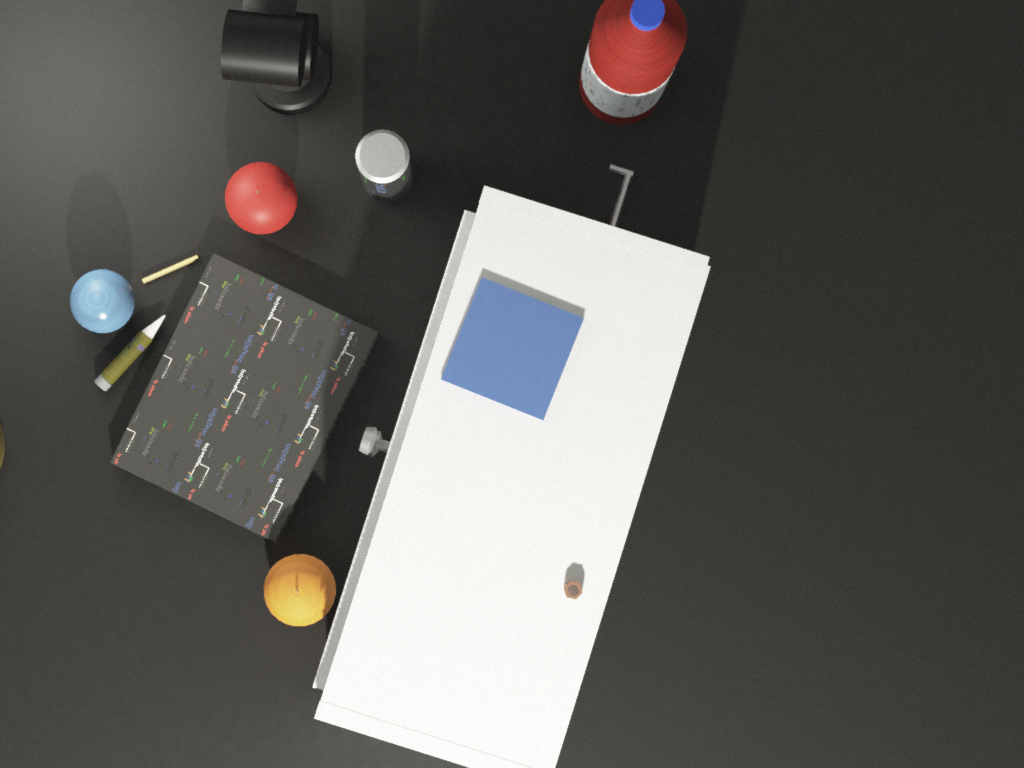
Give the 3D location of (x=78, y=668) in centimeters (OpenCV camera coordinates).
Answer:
(-44.7, 29.3, 202.9)

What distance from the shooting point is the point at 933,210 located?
2078mm

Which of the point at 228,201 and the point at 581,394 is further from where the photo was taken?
the point at 228,201

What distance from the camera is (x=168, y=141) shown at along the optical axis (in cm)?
206.3

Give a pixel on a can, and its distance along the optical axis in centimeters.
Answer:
(384, 165), 193.2 centimeters

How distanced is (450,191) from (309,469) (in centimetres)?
32.6

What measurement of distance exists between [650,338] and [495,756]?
41.7 cm

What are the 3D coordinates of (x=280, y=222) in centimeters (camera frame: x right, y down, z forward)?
(-23.7, -16.5, 201.4)

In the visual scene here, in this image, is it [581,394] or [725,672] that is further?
[725,672]

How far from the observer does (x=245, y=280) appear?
2034 mm

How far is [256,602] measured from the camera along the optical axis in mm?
2037

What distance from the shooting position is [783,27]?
2.086m

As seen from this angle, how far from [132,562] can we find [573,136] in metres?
0.639

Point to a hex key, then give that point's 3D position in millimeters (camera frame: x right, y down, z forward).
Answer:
(622, 192), at (116, -201, 2065)

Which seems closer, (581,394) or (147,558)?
(581,394)

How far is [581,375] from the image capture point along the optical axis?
1.855 meters

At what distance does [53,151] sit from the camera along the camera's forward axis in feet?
6.759

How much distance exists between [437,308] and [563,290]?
121mm

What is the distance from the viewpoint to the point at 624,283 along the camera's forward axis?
1.861m
